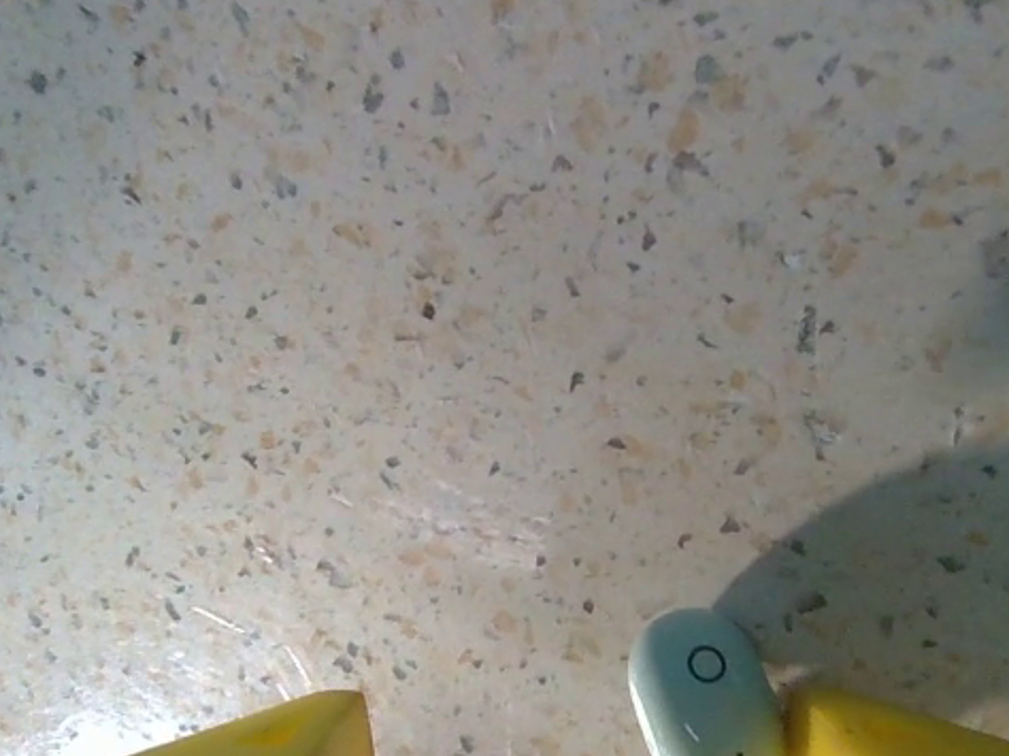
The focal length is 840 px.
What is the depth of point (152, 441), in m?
0.134
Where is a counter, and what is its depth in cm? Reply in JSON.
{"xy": [518, 224], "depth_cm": 10.0}
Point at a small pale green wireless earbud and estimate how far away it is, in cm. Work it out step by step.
Position in the image: (705, 710)
Endpoints: (649, 747), (775, 696)
Span in the image = √((775 − 649)² + (747 − 696)²) = 136 px
Actual span ≈ 1.5 cm
Depth = focal length × actual span ÷ span in the image = 840 × 1.5 ÷ 136 = 9.3 cm
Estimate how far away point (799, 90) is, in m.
0.084
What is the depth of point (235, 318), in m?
0.121
